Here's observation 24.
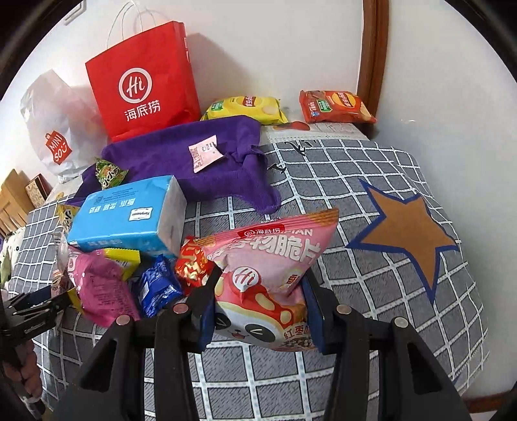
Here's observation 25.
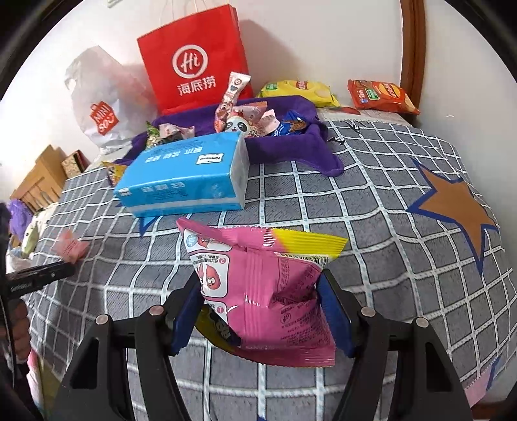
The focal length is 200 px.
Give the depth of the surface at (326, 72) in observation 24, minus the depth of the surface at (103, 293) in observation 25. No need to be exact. 10 in
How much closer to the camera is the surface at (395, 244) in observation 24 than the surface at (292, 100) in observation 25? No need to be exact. 6 in
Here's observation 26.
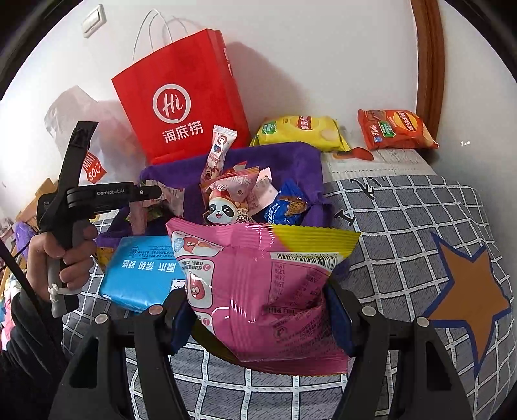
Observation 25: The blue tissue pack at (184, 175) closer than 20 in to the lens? Yep
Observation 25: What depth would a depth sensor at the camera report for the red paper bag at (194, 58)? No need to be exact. Roughly 12 in
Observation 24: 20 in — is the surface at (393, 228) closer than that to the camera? Yep
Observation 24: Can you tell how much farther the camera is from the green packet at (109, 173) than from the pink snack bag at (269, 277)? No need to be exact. Roughly 7 in
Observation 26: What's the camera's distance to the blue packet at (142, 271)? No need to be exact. Roughly 7 in
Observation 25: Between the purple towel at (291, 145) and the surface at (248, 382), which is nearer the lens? The surface at (248, 382)
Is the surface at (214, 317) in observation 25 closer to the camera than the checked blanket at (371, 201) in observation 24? Yep
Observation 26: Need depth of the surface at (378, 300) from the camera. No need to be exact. Roughly 6 in
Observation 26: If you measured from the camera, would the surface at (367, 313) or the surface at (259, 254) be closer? The surface at (367, 313)
